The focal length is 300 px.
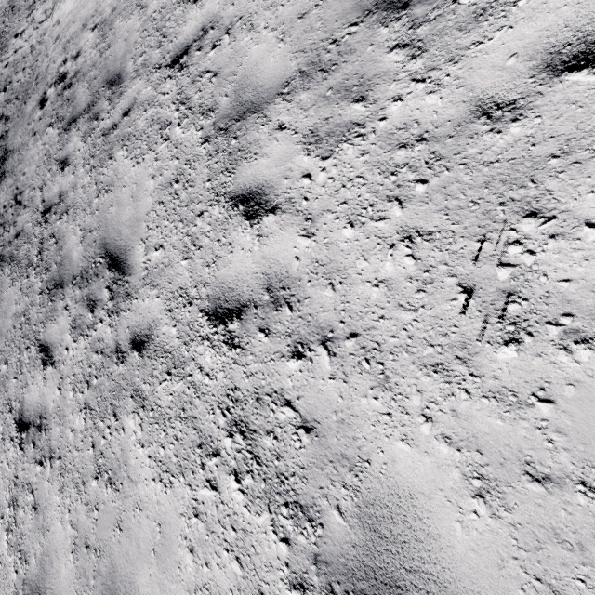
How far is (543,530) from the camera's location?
1352 mm

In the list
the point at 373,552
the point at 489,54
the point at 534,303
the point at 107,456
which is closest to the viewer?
the point at 534,303

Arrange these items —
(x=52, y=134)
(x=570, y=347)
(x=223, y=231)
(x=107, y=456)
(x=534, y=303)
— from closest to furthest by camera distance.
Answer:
(x=570, y=347) → (x=534, y=303) → (x=223, y=231) → (x=107, y=456) → (x=52, y=134)

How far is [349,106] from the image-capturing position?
7.88ft

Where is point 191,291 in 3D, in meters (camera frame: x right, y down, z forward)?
(-1.09, -0.06, 3.04)

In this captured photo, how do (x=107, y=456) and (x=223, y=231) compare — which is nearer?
(x=223, y=231)

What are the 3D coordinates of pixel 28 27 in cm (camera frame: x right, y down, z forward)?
(-1518, -1523, 1678)

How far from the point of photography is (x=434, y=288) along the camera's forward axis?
1.79m

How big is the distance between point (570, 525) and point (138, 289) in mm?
4011

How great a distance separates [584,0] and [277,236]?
222cm

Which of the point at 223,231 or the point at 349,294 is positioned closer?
the point at 349,294

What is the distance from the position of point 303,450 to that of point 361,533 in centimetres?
56

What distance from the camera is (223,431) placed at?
2461 millimetres

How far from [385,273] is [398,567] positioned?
5.48ft

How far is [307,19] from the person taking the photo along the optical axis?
292 centimetres

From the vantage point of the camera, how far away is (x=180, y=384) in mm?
2857

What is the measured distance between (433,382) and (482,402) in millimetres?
244

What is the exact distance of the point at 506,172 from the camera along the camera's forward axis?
1.69 m

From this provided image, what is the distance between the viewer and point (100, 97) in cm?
591

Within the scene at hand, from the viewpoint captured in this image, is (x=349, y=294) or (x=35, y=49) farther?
(x=35, y=49)

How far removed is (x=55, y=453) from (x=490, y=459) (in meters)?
4.79

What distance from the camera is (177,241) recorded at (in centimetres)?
335

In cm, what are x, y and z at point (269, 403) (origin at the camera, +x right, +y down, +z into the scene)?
(-22, 81, 228)
